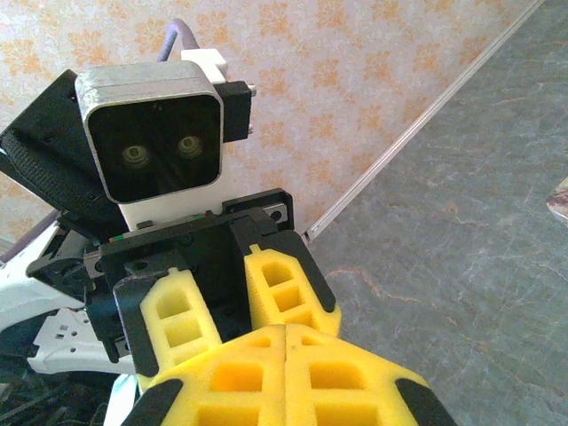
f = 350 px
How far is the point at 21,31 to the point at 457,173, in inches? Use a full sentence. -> The estimated distance from the point at 457,173 to the point at 21,31 is 25.4 inches.
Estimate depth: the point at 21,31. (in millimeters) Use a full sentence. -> The camera sees the point at 21,31 at a depth of 488 millimeters.
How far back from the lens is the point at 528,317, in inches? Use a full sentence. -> Looking through the camera, the point at 528,317 is about 12.9 inches away.
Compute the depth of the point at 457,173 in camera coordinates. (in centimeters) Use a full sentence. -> The range from the camera to the point at 457,173 is 47.8 centimeters.
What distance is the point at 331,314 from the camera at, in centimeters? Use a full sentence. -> Measured from the camera, the point at 331,314 is 12.1 centimeters away.
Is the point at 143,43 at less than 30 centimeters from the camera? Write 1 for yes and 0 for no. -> 0
